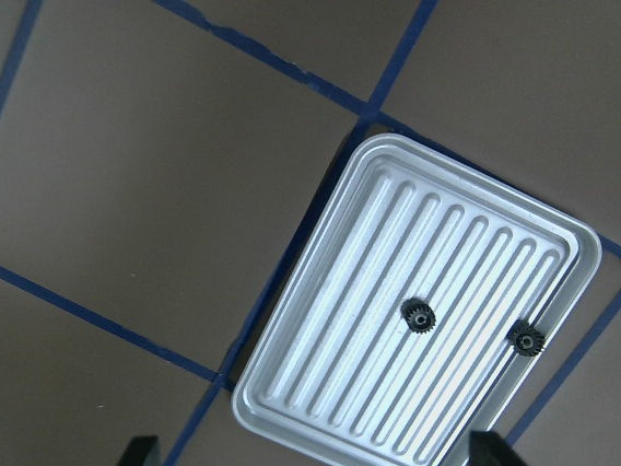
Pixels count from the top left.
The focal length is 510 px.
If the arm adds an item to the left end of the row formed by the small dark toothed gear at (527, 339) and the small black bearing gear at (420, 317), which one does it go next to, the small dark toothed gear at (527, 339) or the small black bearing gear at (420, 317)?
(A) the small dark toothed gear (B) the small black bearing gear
B
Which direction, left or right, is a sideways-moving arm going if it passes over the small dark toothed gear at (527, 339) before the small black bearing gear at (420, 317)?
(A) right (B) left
B
